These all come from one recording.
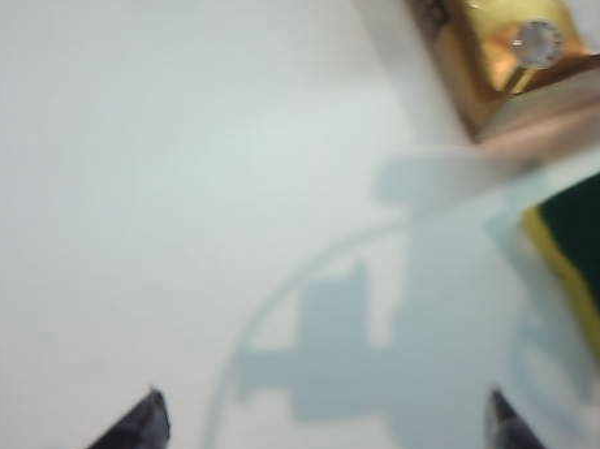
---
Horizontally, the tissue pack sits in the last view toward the right.
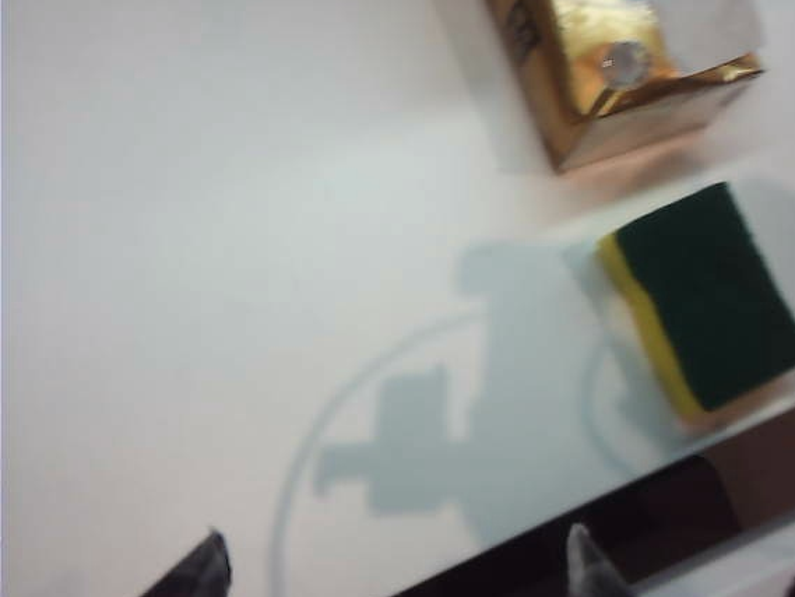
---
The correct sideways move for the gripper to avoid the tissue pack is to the left.
